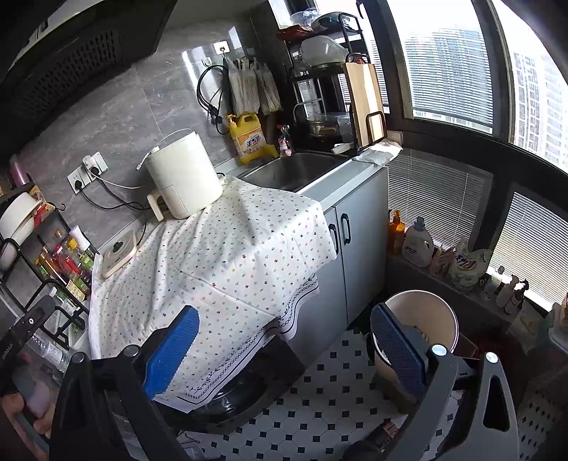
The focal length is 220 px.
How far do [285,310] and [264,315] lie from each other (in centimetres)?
6.4

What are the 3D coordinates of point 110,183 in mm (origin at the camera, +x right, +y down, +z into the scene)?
(-693, -238, 644)

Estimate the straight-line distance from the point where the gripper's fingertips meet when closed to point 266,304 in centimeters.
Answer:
41.1

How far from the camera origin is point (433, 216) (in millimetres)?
821

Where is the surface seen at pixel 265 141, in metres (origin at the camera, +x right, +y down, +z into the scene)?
(-0.085, -0.472, 0.934)

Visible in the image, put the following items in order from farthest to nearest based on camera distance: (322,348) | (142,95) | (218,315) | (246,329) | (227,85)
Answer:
(322,348)
(227,85)
(142,95)
(246,329)
(218,315)

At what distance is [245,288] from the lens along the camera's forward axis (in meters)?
0.48

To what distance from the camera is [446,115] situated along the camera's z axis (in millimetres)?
524

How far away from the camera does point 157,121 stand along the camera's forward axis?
0.67m

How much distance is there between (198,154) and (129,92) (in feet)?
1.50

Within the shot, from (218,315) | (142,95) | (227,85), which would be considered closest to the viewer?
(218,315)

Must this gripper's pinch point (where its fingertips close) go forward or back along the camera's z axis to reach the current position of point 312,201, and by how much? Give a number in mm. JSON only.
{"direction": "forward", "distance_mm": 421}

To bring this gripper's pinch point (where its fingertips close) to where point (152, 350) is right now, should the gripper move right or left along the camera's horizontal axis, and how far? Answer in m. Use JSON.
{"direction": "left", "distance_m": 0.055}

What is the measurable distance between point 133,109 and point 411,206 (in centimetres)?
128.5

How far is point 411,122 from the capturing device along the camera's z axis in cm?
63.4

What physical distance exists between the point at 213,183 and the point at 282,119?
0.50m

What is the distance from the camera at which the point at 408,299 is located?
541 mm

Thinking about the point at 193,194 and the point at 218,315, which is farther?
the point at 193,194

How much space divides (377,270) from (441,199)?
0.47 metres

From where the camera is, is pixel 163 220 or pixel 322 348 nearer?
pixel 163 220

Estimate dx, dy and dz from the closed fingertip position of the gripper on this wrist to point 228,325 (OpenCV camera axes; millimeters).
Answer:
(-132, 159, 353)

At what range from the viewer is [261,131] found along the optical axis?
897mm

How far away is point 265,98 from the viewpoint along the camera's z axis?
823 mm

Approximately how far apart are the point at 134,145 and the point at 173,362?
0.90m

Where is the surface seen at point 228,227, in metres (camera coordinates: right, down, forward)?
(-0.149, -0.041, 0.573)

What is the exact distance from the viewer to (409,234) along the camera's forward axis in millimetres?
895
